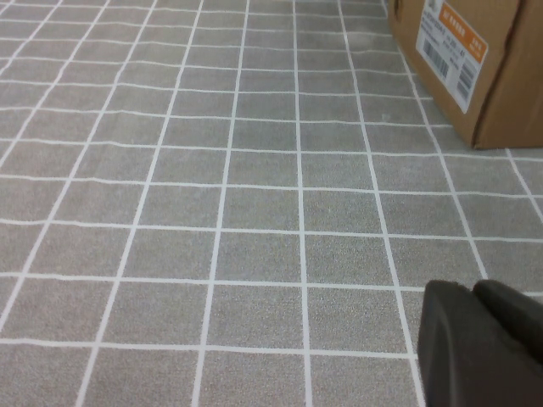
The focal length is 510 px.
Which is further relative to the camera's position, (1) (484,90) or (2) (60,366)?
(1) (484,90)

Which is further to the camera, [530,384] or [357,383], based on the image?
[357,383]

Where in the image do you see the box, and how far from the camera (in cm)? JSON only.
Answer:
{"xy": [484, 76], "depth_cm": 33.2}

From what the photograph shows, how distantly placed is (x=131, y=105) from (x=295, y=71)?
13.7 centimetres

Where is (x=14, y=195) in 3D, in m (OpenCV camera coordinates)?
(-0.151, -0.012, 0.310)

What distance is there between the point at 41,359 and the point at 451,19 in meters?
0.342

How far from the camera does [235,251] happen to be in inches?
11.14

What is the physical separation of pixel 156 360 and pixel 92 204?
0.116 meters

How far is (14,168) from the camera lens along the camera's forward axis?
32.9 centimetres

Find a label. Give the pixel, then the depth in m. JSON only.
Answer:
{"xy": [453, 47], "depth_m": 0.375}

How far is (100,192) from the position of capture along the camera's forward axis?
314 mm

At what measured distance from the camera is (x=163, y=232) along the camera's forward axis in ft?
0.957

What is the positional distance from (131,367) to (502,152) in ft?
0.904

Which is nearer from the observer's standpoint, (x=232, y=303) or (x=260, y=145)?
(x=232, y=303)

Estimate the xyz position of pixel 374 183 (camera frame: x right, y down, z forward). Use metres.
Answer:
(0.068, -0.020, 0.328)

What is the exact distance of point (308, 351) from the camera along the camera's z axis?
0.239 m

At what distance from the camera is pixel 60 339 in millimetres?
241

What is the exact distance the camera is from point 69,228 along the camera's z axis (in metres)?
0.292

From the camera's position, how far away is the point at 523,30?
0.978 ft
